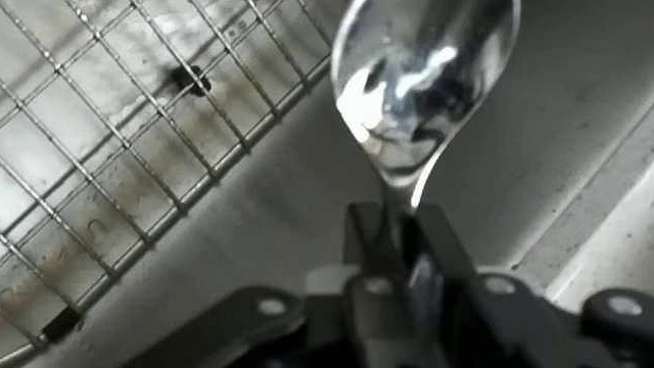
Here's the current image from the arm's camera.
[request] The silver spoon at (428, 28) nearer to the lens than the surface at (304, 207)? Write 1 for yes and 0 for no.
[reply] 1
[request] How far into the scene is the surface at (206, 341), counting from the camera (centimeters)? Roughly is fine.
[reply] 11
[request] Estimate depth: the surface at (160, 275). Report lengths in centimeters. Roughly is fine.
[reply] 42
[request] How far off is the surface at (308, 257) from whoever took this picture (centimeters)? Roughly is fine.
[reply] 37
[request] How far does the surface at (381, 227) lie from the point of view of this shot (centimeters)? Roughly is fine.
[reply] 16
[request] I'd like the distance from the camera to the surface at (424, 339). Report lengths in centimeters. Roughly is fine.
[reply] 11
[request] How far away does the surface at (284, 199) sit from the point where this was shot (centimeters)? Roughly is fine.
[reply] 42
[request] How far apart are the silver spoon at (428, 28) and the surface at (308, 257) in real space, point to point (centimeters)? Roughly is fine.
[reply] 21
